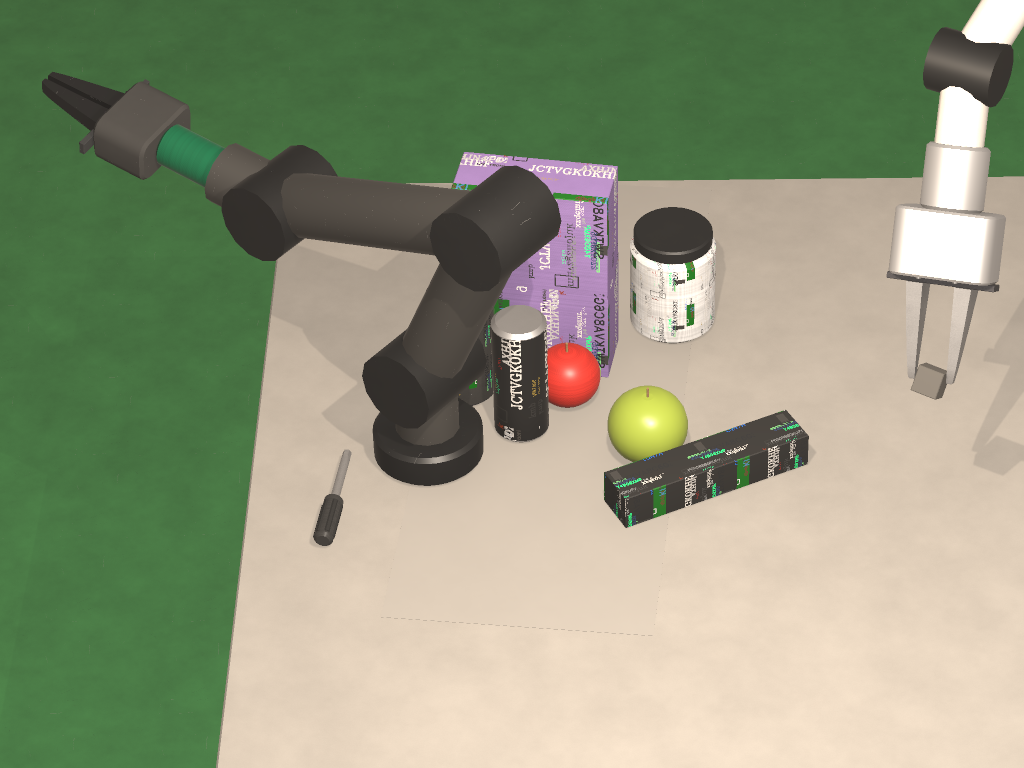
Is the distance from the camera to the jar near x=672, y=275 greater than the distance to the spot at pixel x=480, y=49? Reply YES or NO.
NO

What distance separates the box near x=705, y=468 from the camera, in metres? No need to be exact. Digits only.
3.0

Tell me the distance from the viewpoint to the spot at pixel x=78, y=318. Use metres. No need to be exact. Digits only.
4.5

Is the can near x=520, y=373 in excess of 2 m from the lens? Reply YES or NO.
YES

